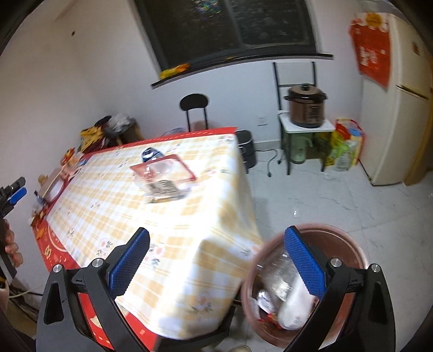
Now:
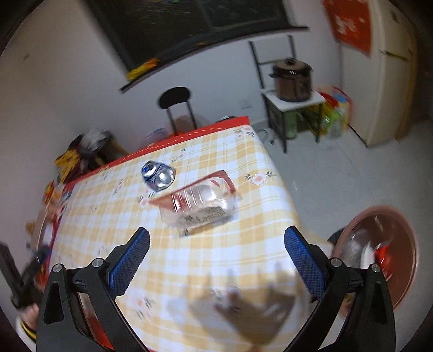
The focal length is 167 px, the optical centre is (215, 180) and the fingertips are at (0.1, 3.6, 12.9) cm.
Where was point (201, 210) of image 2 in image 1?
[160, 182]
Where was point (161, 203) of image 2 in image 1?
[136, 170]
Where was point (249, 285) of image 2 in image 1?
[170, 244]
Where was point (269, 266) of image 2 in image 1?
[187, 232]
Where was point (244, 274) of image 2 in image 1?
[172, 236]
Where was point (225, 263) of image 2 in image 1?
[165, 226]
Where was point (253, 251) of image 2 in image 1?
[184, 221]
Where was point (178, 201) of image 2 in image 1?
[148, 172]
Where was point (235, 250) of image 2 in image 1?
[174, 218]
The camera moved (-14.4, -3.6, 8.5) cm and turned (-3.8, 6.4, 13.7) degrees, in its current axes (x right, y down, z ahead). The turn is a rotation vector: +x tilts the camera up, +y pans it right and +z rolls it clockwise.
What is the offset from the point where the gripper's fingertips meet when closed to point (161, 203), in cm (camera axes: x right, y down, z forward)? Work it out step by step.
In image 1: (136, 170)
Lens distortion: too large to triangulate
Estimated depth: about 26.8 cm
Right of the camera: about -9.1 cm
Down from the camera: about 3.9 cm
From the fingertips = (right, down, depth) - fingertips = (-9.1, 3.9, 26.8) - (0.1, 3.6, 12.9) = (-9.2, 0.3, 13.9) cm
Between the fingers? no
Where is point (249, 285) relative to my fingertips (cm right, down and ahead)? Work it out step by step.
In image 1: (170, 244)
Lens distortion: too large to triangulate
Estimated depth: about 22.0 cm
Right of the camera: about 5.3 cm
Down from the camera: about 16.5 cm
From the fingertips = (right, down, depth) - fingertips = (5.3, 16.5, 22.0) - (0.1, 3.6, 12.9) = (5.2, 12.9, 9.1) cm
Between the fingers? no
